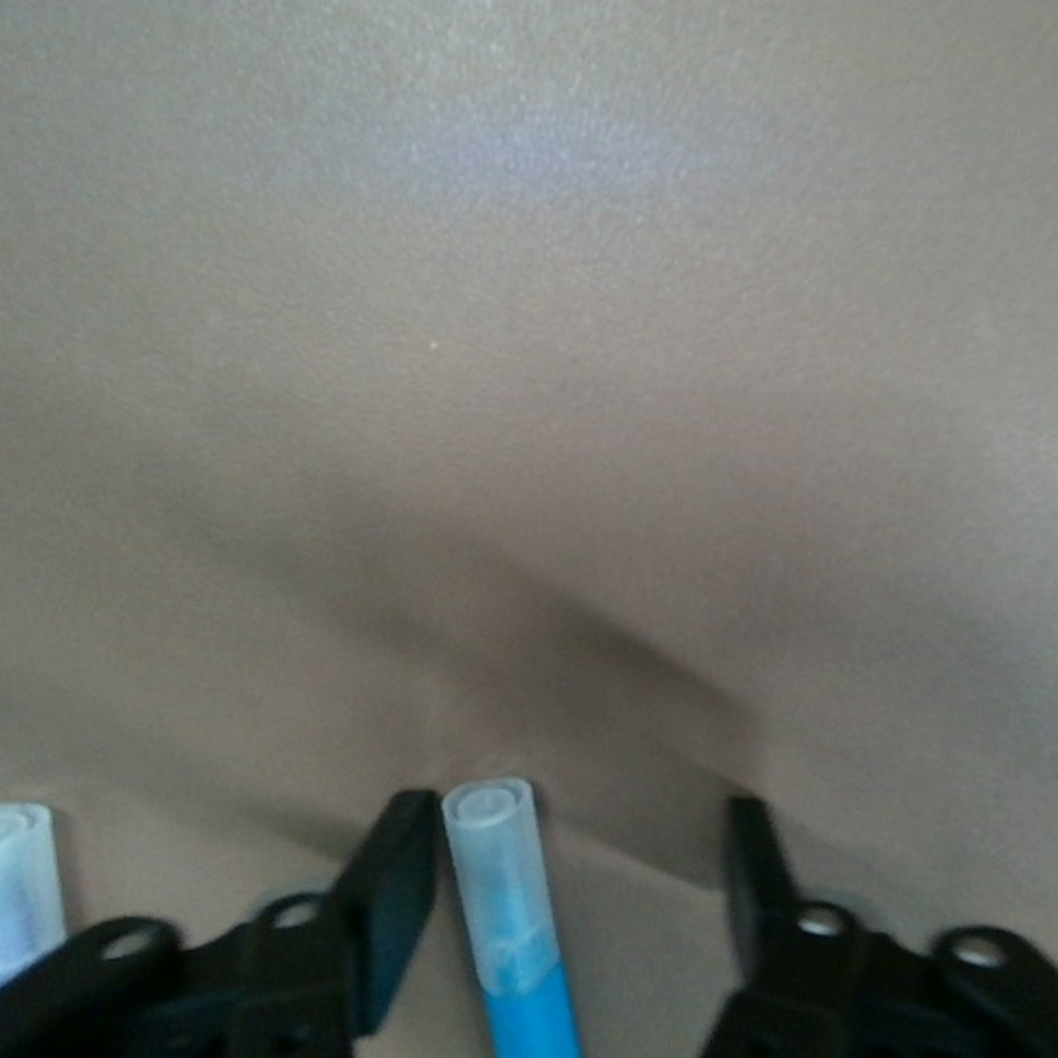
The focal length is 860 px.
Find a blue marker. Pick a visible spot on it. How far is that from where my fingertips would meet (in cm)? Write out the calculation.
Where the fingertips would meet: at (583, 843), depth ~ 16.4 cm
Blue marker: at (510, 926), depth ~ 15.0 cm
Ahead = object depth - fingertip depth = 15.0 - 16.4 = -1.4 cm
Right of the fingertips ~ -1.2 cm
Down from the fingertips ~ 1.0 cm
Distance = sqrt(ahead**2 + right**2 + down**2) = sqrt((-1.4)**2 + (-1.2)**2 + 1.0**2) = 2.1 cm
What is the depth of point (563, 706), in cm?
14.7
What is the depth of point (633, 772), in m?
0.151
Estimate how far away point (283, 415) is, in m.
0.135
